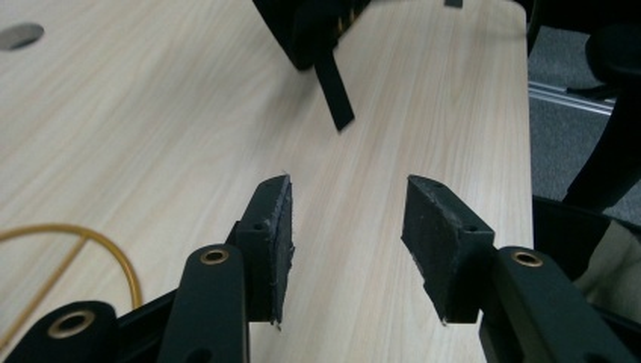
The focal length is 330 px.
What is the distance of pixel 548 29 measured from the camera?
1530mm

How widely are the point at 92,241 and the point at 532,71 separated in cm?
163.5

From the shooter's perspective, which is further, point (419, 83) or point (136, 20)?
point (136, 20)

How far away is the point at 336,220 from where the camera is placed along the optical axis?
237 millimetres

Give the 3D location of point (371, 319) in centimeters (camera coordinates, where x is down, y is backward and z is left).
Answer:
(8.5, -20.2, -3.1)

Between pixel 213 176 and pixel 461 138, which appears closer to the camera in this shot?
pixel 213 176

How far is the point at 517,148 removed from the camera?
276 millimetres

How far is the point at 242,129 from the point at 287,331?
16.6 centimetres

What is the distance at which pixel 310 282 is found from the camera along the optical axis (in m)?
0.214

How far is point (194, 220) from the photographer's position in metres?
0.235

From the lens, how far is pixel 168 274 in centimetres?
21.4

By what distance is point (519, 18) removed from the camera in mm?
377

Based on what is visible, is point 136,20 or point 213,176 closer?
point 213,176

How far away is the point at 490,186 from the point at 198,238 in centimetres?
22.2

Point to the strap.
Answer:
(334, 97)

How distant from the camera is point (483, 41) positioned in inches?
13.89

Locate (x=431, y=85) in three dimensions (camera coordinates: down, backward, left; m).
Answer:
(-0.092, -0.314, -0.106)

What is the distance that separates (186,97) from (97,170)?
3.79 inches
